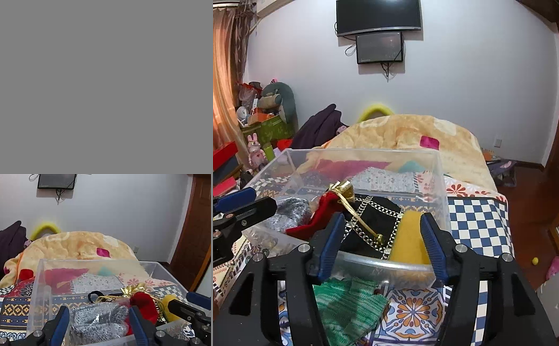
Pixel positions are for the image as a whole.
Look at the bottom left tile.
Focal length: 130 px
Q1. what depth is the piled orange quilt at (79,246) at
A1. About 72.5 centimeters.

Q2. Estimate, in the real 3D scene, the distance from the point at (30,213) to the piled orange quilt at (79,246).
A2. I'd say 95.6 centimeters.

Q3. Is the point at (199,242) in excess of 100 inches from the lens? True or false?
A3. false

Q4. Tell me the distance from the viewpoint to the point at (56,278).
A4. Somewhere near 22.2 centimeters.

